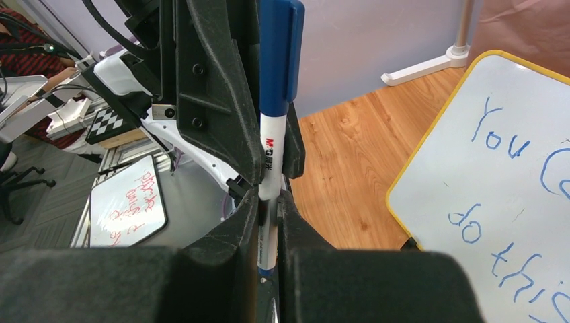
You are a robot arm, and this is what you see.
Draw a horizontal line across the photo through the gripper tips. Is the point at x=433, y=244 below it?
Yes.
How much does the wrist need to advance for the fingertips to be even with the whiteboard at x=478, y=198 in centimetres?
11.7 cm.
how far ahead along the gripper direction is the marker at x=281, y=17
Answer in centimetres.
0.9 cm.
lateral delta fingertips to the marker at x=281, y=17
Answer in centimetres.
Right: 0.6 cm.
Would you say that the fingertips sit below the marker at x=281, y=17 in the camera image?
Yes.
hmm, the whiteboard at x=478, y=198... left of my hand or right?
Right.
